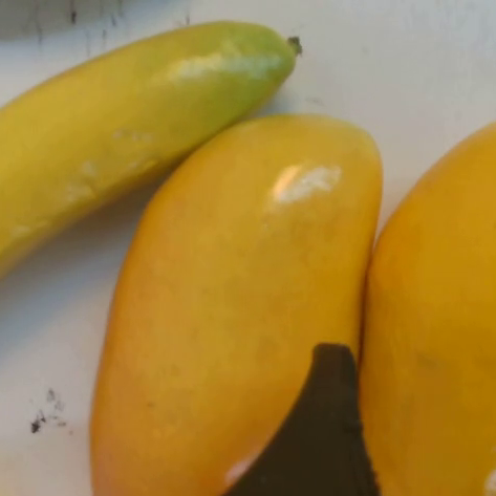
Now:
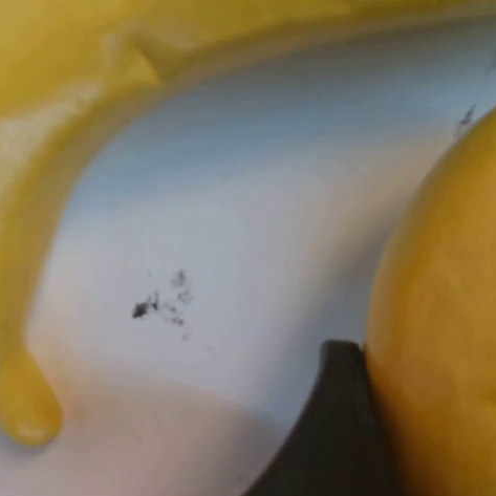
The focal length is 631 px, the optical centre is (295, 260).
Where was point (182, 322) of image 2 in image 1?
[65, 423]
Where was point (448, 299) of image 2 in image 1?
[113, 363]
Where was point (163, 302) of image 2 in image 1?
[47, 415]
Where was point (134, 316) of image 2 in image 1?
[33, 431]
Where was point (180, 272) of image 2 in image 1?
[50, 390]
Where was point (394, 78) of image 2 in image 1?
[119, 218]
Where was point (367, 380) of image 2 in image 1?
on the gripper
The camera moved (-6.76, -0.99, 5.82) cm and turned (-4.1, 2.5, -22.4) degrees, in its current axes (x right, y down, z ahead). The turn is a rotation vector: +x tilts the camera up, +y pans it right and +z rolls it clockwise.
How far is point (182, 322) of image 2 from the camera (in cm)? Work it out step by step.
Same point in image 1: (65, 423)
Lens distortion: small
Corrected for the turn = (65, 423) rotated by (4.1, -2.5, 22.4) degrees = (0, 274)
Disparity in x = 0 − 182 = -182 px
Pixels from centre = 0 − 295 = -295 px
Depth = (focal length × move right − pixels from centre × move ahead) / disparity = (631 × (-6.76) − (-295) × 5.82) / (-182) = (-4265.56 − (-1716.9)) / (-182) = -2548.66 / (-182) = 14.0 cm
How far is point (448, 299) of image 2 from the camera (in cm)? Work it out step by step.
Same point in image 1: (113, 363)
Lens distortion: small
Corrected for the turn = (113, 363) rotated by (4.1, -2.5, 22.4) degrees = (67, 236)
Disparity in x = 67 − 448 = -381 px
Pixels from centre = 67 − 295 = -228 px
Depth = (focal length × move right − pixels from centre × move ahead) / disparity = (631 × (-6.76) − (-228) × 5.82) / (-381) = (-4265.56 − (-1326.96)) / (-381) = -2938.6 / (-381) = 7.7 cm
